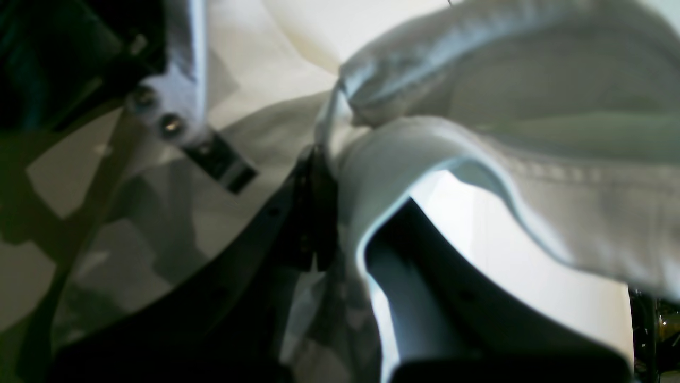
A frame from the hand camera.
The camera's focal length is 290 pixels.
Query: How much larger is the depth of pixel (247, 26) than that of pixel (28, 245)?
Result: 77 mm
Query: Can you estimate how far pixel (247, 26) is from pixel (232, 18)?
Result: 9 mm
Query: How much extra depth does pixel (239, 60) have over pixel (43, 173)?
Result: 63 mm
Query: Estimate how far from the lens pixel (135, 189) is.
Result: 123 mm
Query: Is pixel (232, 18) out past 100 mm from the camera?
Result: yes
